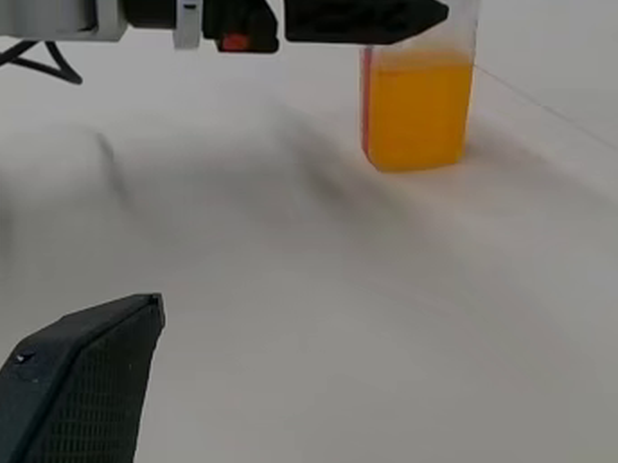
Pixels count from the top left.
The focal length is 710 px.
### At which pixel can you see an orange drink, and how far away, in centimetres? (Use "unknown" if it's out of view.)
[421, 115], 37.7 centimeters

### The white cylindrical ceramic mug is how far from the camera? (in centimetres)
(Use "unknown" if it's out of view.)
unknown

